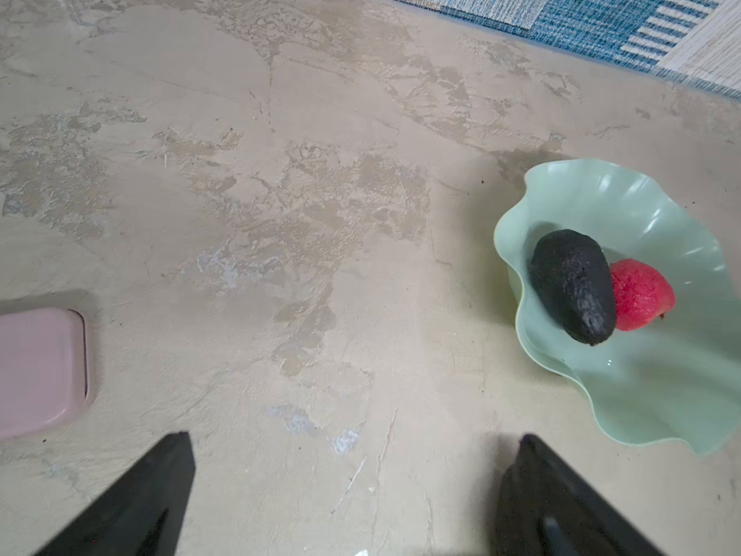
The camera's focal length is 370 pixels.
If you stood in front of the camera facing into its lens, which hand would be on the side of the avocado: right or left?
Left.
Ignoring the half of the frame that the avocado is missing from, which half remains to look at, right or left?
Right.
